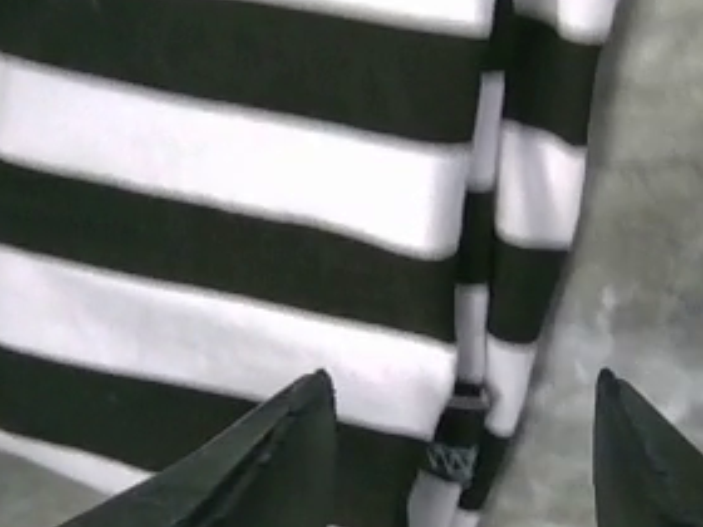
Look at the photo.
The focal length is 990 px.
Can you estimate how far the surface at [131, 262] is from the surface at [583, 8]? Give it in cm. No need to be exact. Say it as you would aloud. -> ten centimetres
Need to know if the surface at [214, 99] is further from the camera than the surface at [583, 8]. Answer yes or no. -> yes
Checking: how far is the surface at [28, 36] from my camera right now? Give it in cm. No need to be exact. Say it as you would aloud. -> twenty centimetres
